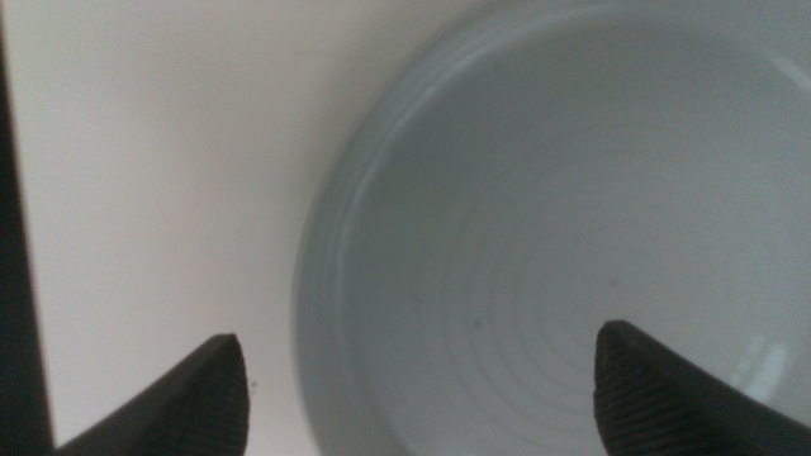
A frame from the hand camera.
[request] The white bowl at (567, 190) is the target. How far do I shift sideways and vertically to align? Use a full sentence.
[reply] The horizontal and vertical correction to target the white bowl at (567, 190) is 4.2 centimetres to the right and 1.9 centimetres up.
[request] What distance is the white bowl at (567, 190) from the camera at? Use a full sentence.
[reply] The distance from the camera to the white bowl at (567, 190) is 16.6 centimetres.
